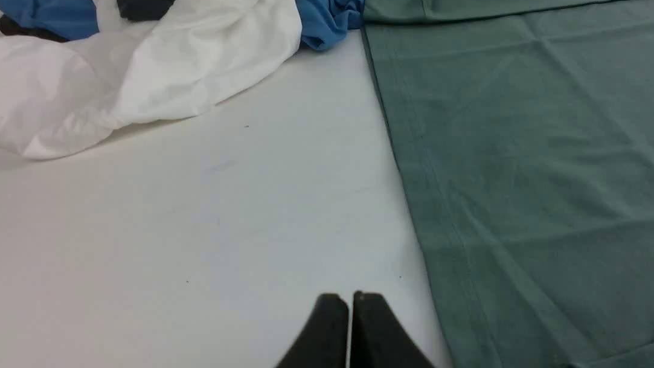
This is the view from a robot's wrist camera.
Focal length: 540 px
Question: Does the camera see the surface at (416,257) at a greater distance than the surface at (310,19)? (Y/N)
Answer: N.

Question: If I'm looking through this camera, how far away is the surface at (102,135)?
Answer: Roughly 41.0cm.

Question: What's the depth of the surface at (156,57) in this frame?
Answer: That's 43.7cm.

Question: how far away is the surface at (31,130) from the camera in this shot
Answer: Its depth is about 42.4cm.

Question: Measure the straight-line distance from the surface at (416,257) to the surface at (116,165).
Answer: I get 22.9cm.

